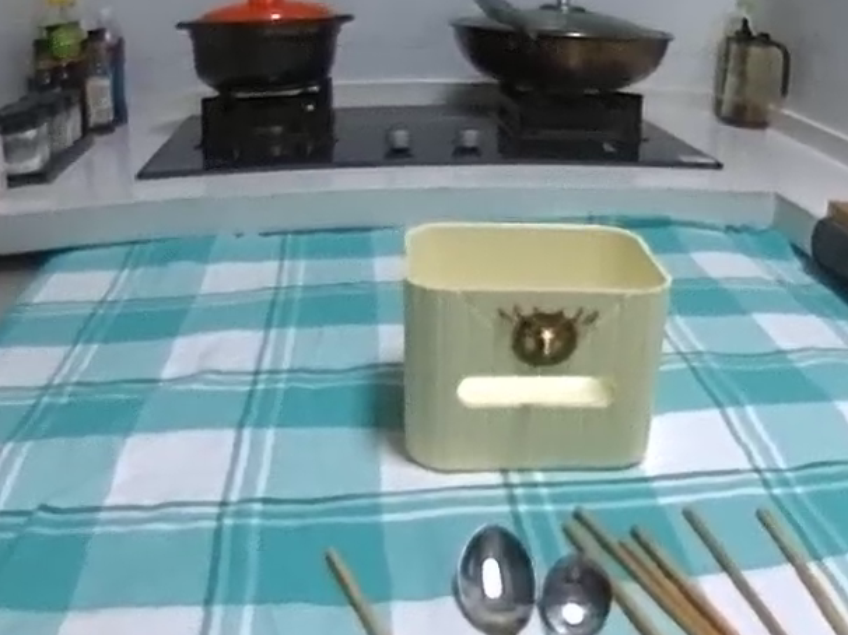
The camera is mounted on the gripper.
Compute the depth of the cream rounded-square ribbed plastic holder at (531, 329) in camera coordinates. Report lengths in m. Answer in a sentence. The z-distance from the camera to the cream rounded-square ribbed plastic holder at (531, 329) is 0.50m.
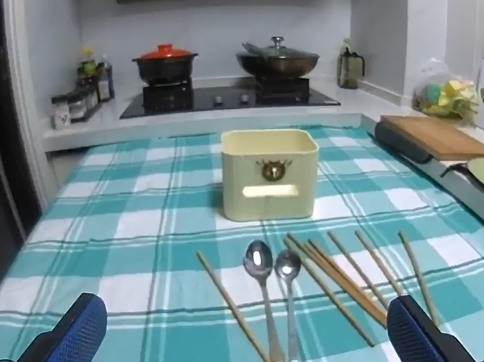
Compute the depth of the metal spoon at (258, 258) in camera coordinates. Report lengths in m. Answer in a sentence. The z-distance from the camera to the metal spoon at (258, 258) is 0.46m.
